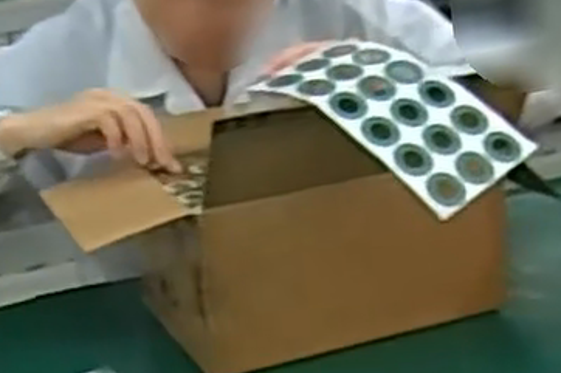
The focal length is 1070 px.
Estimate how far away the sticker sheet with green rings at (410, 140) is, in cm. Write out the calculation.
Opposite edges: (248, 88), (536, 148)
True size ≈ 23.3 cm
Size in the image = sqrt((536 - 248)^2 + (148 - 88)^2) = 294 px
Depth = focal length * true size / size in the image = 1070 * 23.3 / 294 = 84.8 cm
